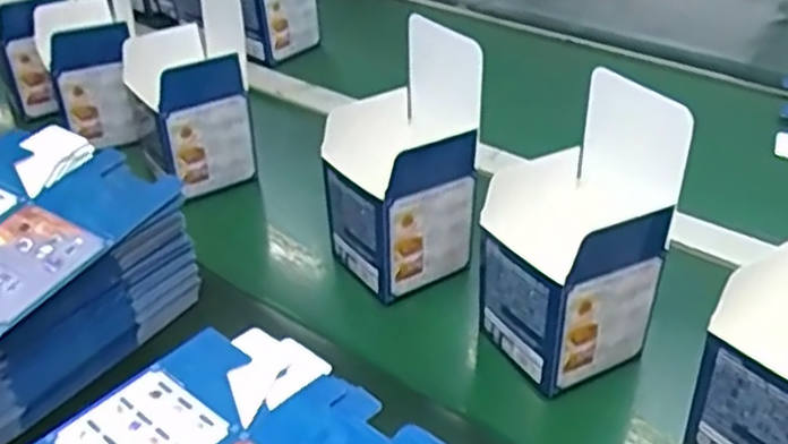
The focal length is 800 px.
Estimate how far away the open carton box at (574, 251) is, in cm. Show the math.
Edge pixels: (618, 73), (540, 392)
True size ≈ 21.0 cm
Size in the image = √((618 - 540)² + (392 - 73)²) = 328 px
Distance = focal length × true size / size in the image = 800 × 21.0 / 328 = 51.2 cm
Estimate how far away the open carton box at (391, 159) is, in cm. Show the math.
Edge pixels: (412, 14), (388, 303)
True size ≈ 21.4 cm
Size in the image = √((412 - 388)² + (303 - 14)²) = 290 px
Distance = focal length × true size / size in the image = 800 × 21.4 / 290 = 59.0 cm
